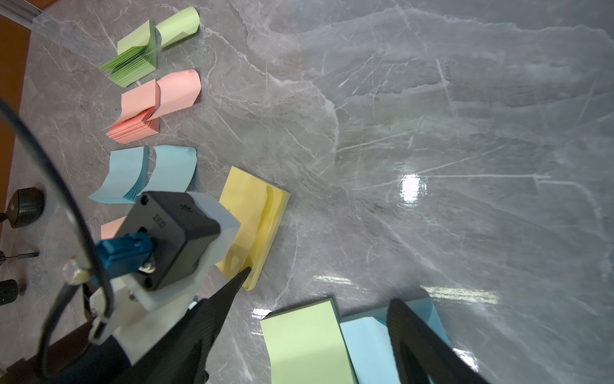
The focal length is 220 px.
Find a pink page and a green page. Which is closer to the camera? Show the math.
Pink page: pixel (180, 84), depth ≈ 29.7 cm
Green page: pixel (303, 338), depth ≈ 20.0 cm
Depths: 20.0 < 29.7
Closer: green page
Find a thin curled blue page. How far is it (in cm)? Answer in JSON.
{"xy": [124, 180], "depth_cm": 30.9}
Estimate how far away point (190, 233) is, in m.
0.10
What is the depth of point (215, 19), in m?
0.29
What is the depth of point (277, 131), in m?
0.24
